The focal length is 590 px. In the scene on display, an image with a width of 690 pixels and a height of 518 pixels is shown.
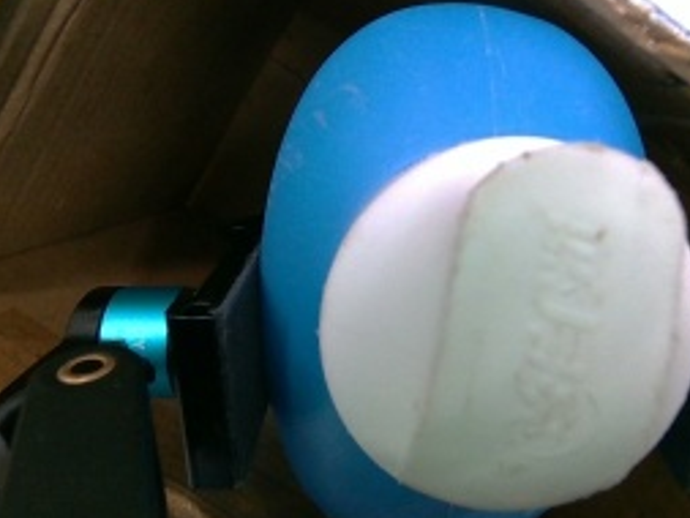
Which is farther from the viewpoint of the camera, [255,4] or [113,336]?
[255,4]

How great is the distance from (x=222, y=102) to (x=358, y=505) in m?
0.16

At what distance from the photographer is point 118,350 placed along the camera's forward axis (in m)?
0.07

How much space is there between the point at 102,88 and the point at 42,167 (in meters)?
0.02

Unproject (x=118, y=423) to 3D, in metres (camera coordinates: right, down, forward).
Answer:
(-0.023, 0.017, 0.063)

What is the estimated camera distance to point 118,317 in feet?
0.27

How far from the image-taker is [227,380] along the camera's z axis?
0.263 feet

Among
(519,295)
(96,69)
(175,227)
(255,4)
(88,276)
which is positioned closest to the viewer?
(519,295)

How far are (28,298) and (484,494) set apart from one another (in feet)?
0.32

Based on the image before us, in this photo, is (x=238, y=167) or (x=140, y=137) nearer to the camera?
(x=140, y=137)

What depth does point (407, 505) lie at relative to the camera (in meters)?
0.08

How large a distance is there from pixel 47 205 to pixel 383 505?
0.09 meters

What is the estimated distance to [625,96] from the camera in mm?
72

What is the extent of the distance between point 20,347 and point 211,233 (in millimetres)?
130

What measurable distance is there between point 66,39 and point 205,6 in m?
0.06

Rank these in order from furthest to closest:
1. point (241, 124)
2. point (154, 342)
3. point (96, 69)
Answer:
point (241, 124) → point (96, 69) → point (154, 342)

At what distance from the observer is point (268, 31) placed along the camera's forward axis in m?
0.21

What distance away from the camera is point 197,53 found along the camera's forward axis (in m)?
0.16

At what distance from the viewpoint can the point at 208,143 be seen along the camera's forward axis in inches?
8.89

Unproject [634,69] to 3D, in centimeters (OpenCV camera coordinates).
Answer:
(3.3, -2.2, 6.4)

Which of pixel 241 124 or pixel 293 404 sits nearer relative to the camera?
pixel 293 404

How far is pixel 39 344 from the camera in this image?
11.2 centimetres

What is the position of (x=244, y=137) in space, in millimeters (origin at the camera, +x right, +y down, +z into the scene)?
(-40, -49, 239)
